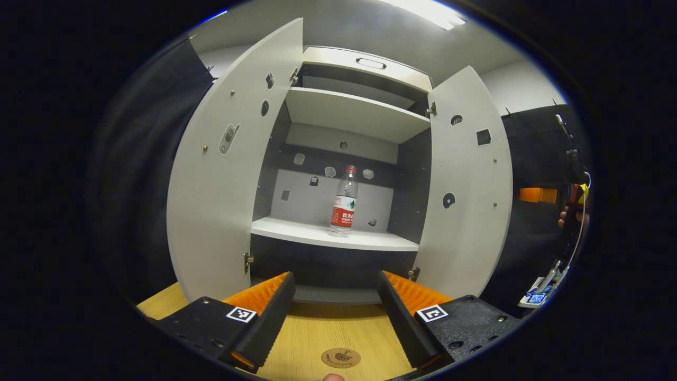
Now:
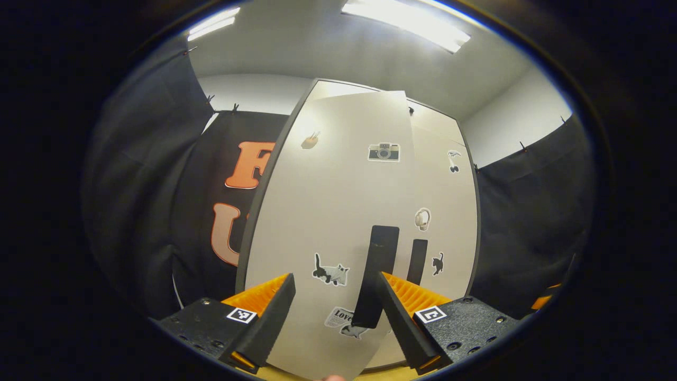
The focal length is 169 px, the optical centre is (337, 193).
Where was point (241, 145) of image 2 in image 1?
hidden
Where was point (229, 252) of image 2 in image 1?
hidden
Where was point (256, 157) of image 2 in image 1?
hidden
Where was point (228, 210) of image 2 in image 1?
hidden
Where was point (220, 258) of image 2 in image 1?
hidden
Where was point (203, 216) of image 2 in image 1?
hidden
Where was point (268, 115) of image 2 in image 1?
hidden
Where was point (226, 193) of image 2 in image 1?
hidden
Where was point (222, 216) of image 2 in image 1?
hidden
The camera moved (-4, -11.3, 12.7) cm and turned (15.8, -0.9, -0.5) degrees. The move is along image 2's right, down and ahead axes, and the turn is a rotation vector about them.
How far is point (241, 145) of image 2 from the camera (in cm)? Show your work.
Same point in image 1: hidden, so can't triangulate
Estimated depth ≈ 80.1 cm
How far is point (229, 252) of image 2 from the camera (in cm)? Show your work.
Same point in image 1: hidden, so can't triangulate
Estimated depth ≈ 64.4 cm
